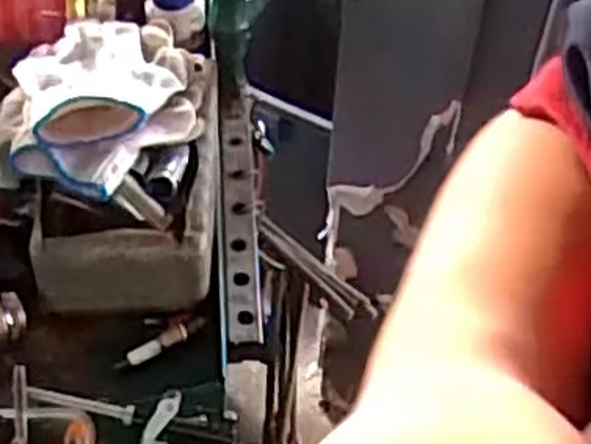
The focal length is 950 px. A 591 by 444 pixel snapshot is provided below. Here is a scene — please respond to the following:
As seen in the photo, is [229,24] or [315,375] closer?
[229,24]

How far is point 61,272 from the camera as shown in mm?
647

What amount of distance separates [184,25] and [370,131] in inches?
14.52

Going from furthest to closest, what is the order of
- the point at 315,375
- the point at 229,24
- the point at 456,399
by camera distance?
1. the point at 315,375
2. the point at 229,24
3. the point at 456,399

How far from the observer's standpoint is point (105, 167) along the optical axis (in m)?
0.66

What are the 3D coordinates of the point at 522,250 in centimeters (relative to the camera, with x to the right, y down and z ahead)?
(7.0, 0.9, 30.0)

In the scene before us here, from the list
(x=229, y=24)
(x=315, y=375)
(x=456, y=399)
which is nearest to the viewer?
(x=456, y=399)

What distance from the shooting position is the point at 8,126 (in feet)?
2.30

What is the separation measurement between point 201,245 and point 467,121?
54.4cm

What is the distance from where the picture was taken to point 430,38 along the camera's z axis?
3.619 feet

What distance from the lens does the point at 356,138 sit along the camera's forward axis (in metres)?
1.20

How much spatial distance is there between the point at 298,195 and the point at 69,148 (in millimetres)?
868

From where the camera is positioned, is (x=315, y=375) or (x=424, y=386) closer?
(x=424, y=386)

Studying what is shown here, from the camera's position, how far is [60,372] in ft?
2.11

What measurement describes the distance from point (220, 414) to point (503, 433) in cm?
43.4

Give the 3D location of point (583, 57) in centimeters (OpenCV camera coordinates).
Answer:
(10.0, -5.6, 34.6)

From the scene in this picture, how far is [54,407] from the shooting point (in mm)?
604

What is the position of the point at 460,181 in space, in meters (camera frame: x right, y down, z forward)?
(0.061, -0.015, 0.365)

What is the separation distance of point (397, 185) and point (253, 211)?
488 millimetres

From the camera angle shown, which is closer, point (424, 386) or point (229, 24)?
point (424, 386)

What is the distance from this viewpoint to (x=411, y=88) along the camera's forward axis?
116.1 cm

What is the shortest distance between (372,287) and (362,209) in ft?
0.70

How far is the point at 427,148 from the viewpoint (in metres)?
1.13
